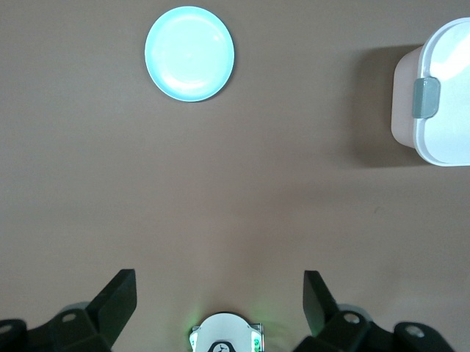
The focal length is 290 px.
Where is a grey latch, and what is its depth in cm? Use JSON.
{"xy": [427, 93], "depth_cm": 46.5}
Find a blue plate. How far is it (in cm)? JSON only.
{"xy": [189, 53], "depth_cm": 59.4}
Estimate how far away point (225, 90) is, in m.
0.618
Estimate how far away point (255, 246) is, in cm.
70.0
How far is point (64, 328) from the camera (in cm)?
9.8
